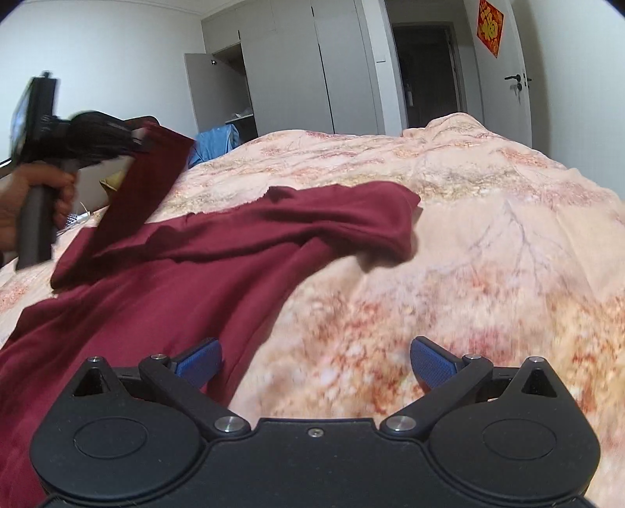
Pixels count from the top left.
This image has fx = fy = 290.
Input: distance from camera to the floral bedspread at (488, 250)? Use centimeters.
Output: 21
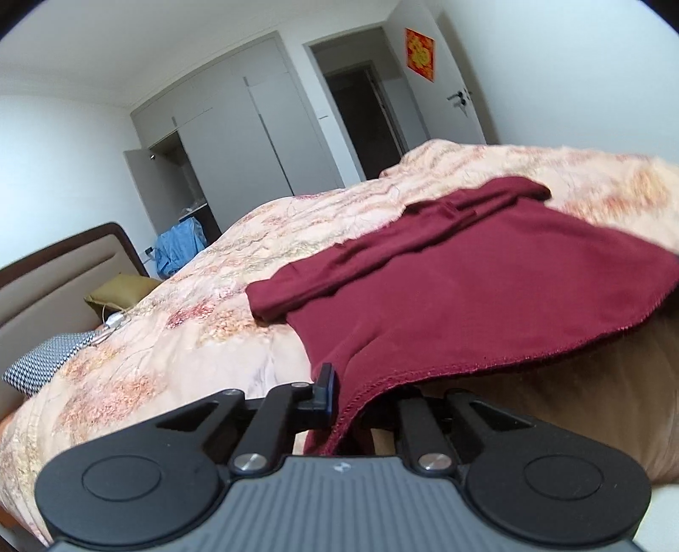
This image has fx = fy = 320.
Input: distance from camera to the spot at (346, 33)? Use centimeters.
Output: 227
